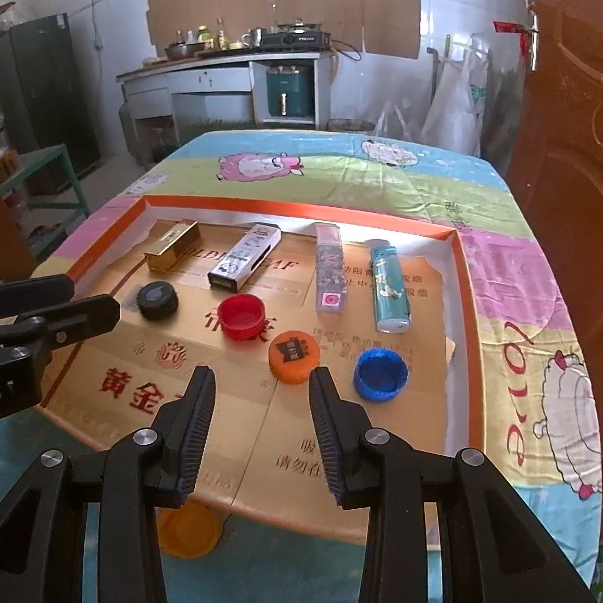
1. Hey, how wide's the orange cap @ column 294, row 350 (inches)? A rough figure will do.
1
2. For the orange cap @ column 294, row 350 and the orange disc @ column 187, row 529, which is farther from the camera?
orange cap
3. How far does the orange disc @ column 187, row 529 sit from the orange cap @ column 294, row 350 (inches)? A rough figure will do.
5
